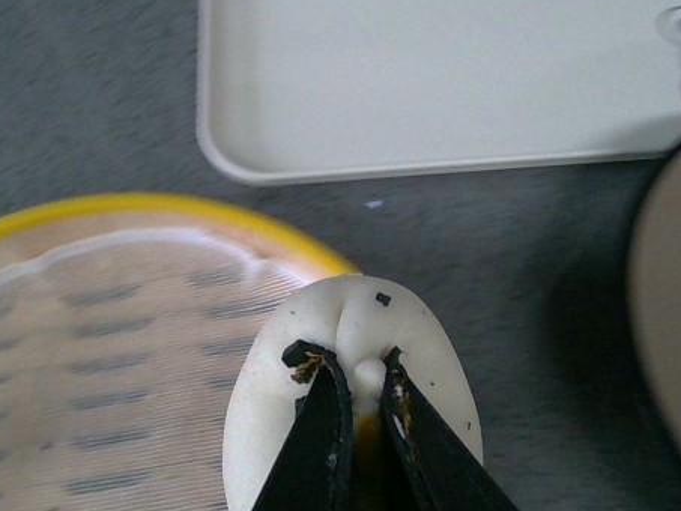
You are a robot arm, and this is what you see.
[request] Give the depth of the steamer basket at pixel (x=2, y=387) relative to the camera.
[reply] That's 21.3 cm.
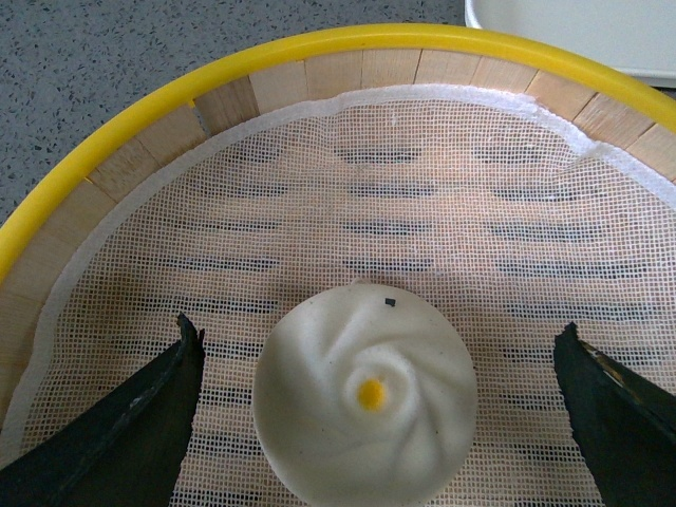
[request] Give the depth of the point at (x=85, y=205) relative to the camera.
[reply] That's 11.2 cm.
